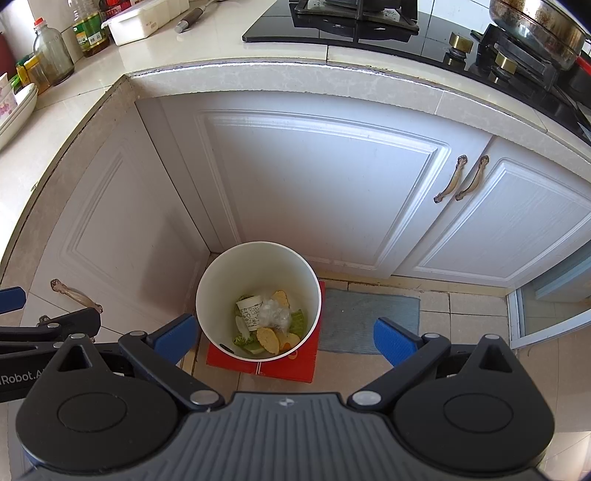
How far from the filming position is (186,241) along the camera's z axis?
768mm

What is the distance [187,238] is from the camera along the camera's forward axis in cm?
76.5

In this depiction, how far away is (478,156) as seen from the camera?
379 mm

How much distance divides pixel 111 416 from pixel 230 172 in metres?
0.569

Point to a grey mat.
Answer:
[365,319]

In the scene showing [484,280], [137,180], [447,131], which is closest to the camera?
[447,131]

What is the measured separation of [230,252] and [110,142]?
0.322m

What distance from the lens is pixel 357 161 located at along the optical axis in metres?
0.472

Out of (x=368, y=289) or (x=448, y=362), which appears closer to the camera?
(x=448, y=362)

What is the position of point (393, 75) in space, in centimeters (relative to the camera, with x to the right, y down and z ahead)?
(13.1, -22.1, 27.0)

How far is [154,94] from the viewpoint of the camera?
0.331 meters

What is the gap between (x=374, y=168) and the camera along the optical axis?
479 mm

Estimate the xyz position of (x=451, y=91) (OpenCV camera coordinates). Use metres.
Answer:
(0.213, -0.211, 0.263)

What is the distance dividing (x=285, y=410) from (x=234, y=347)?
2.031ft

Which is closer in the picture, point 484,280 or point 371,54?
point 371,54

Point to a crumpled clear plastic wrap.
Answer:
(276, 312)

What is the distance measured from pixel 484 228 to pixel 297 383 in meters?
0.721

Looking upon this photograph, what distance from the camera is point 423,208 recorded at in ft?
1.801

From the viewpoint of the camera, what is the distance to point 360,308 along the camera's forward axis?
3.186 ft

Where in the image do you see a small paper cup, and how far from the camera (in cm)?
[251, 312], 69.2 cm
